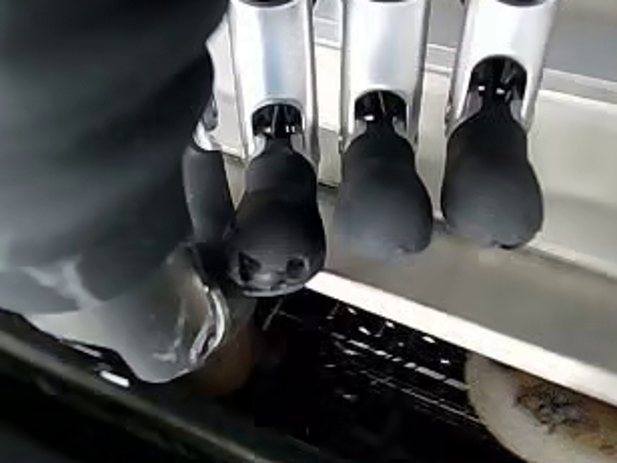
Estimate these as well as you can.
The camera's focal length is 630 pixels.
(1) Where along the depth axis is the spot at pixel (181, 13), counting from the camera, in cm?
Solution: Somewhere near 5.9 centimetres.
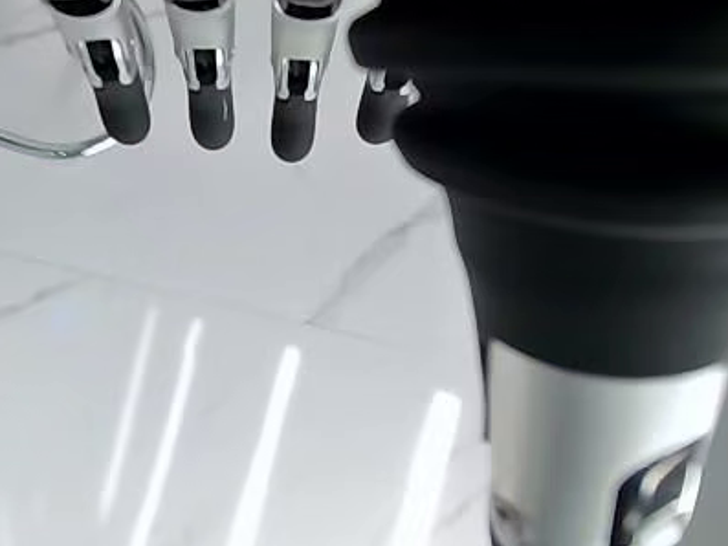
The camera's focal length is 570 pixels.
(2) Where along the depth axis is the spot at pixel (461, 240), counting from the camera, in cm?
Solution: Somewhere near 6.7 centimetres.
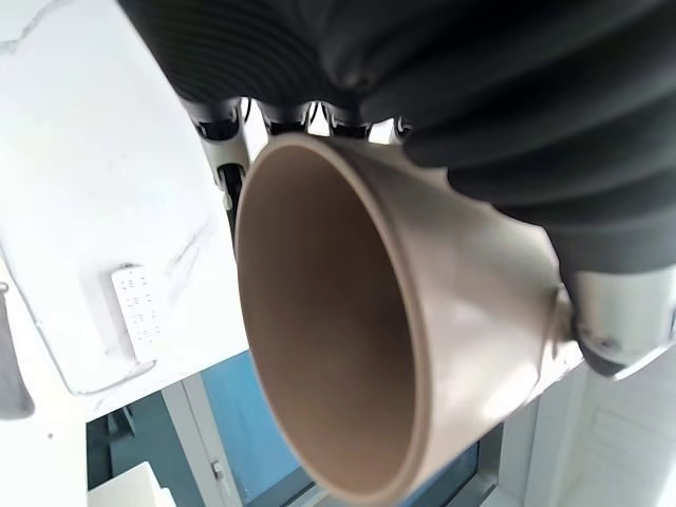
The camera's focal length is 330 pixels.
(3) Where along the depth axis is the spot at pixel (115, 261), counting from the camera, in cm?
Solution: Somewhere near 69.3 centimetres.
